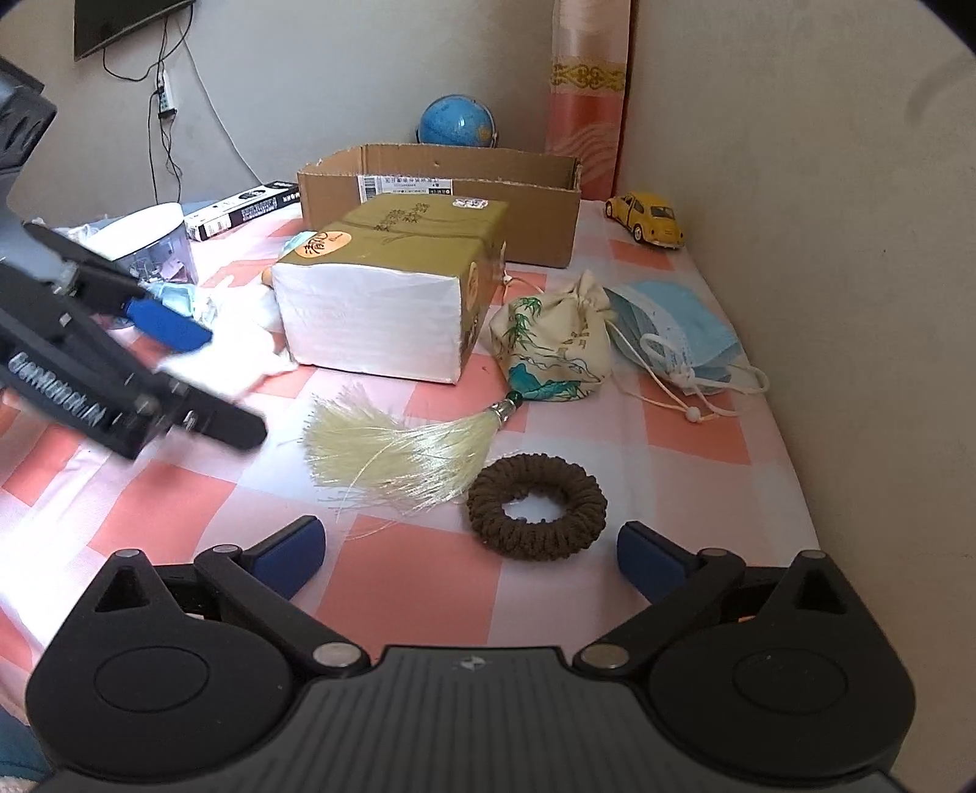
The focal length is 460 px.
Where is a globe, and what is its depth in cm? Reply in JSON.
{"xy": [455, 119], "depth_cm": 94.8}
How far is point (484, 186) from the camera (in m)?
0.30
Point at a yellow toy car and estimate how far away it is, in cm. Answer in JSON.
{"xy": [645, 213], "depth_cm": 38.7}
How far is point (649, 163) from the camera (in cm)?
56.2
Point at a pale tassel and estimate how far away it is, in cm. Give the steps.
Position in the image: (412, 469)
Edge pixels: (305, 448), (488, 452)
Span in pixels = sqrt((488 - 305)^2 + (452 - 448)^2) = 183 px
Real span ≈ 7.8 cm
Depth = focal length * real span / span in pixels = 460 * 7.8 / 183 = 19.6 cm
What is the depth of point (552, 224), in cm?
30.8
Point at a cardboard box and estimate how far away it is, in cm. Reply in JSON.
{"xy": [537, 194], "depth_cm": 29.3}
